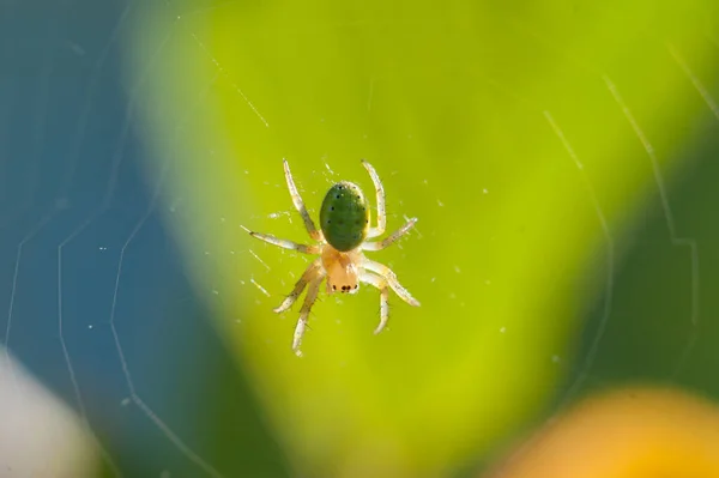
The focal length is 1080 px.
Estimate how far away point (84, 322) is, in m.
0.07
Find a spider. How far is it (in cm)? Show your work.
Location: (342, 248)
Endpoints: (298, 354), (363, 159)
Apparent size = sqrt((363 - 298)^2 + (354 - 159)^2) = 206 px
Actual size: about 1.3 cm
Distance = focal length * actual size / apparent size = 1080 * 1.3 / 206 = 6.8 cm
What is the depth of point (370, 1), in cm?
5.9
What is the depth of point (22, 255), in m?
0.07
